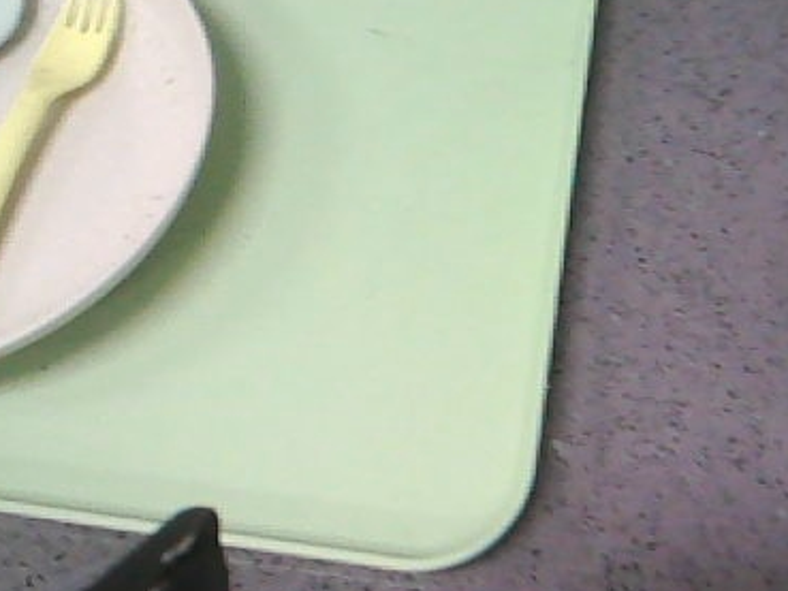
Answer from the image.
Operator: If someone accidentally deleted half the image and the part of the plate located at <118, 163> survived, which half went, right or left? Answer in JSON.
Robot: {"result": "right"}
Operator: In an upside-down mirrored copy of this picture, flipped only top to bottom, which half holds the part of the plate located at <118, 163>: left or right? Answer in JSON.
Robot: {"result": "left"}
